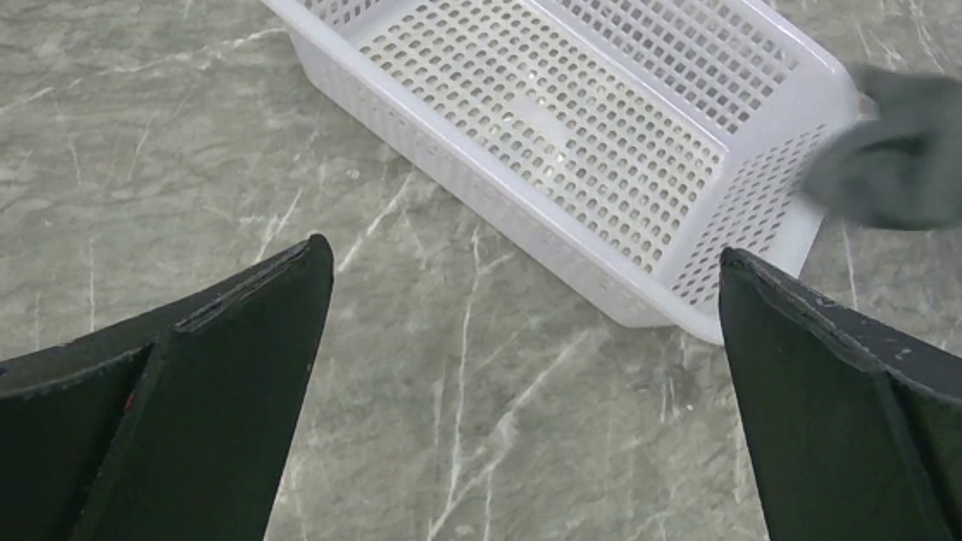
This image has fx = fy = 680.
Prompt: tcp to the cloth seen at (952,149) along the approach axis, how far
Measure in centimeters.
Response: 15.9

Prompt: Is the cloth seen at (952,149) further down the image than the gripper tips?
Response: no

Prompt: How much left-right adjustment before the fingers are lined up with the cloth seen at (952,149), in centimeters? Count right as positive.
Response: 21.6

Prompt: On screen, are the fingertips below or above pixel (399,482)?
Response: above

